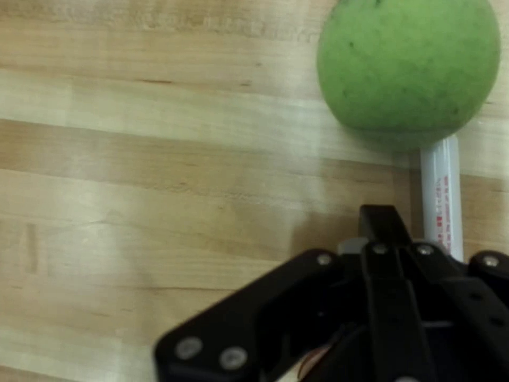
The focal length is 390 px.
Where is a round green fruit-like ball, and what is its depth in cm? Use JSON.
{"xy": [409, 64], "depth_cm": 11.6}
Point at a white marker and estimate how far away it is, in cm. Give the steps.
Location: (442, 197)
Opposite edges: (422, 200), (460, 198)
Apparent size = √((460 − 422)² + (200 − 198)²) = 38 px
Physical size ≈ 1.5 cm
Depth = focal length × physical size / apparent size = 390 × 1.5 / 38 = 15.4 cm
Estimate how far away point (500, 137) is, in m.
0.172
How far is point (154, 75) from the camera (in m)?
0.192
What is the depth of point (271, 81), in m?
0.184
